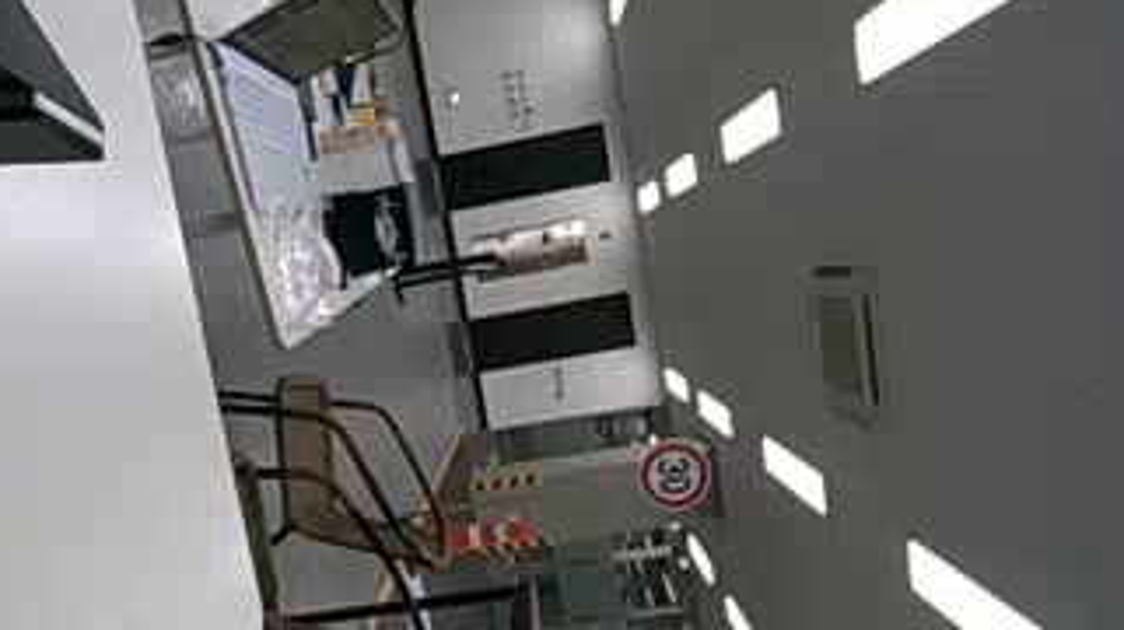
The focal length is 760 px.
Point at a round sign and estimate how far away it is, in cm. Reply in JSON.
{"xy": [677, 467], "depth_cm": 484.4}
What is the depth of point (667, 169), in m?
7.946
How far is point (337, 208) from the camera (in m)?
1.567
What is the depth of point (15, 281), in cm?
43.5
